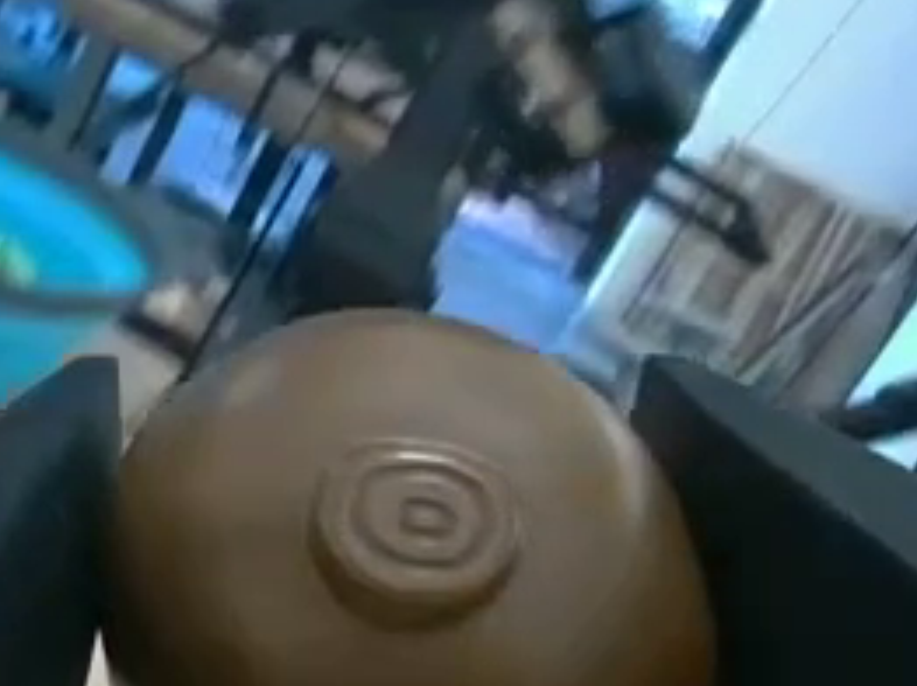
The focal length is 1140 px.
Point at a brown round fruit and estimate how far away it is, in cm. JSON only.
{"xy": [400, 561], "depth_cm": 7.8}
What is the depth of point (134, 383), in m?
0.577
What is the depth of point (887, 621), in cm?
6.8
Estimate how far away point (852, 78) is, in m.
4.135
